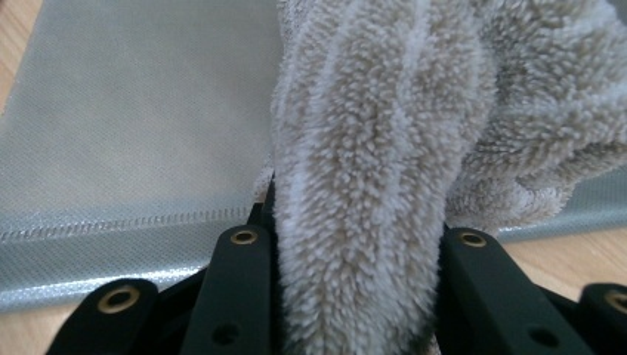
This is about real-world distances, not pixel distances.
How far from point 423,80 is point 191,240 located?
0.299ft

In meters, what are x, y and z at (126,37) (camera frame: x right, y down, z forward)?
(-0.091, -0.068, 0.156)

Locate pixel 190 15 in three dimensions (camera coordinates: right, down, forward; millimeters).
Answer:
(-64, -84, 167)

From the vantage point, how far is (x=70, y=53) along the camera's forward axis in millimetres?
149

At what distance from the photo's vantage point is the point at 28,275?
0.343 ft

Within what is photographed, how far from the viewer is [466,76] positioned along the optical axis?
0.069 metres

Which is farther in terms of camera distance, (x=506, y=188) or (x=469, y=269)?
(x=506, y=188)

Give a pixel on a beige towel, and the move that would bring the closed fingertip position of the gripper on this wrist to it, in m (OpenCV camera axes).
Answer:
[385, 148], offset (0.006, -0.012, -0.046)

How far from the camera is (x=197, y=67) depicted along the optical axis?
15.1 centimetres

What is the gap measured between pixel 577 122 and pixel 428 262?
4.3cm

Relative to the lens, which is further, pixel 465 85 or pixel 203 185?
pixel 203 185

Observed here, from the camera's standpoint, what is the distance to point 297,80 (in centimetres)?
7.8

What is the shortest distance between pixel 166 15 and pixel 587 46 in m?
0.175

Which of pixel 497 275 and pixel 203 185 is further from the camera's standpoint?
pixel 203 185

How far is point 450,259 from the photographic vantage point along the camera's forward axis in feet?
0.224

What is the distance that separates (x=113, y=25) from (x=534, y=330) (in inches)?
7.86

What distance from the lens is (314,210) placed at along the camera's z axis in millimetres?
67

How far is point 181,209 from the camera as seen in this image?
0.389ft
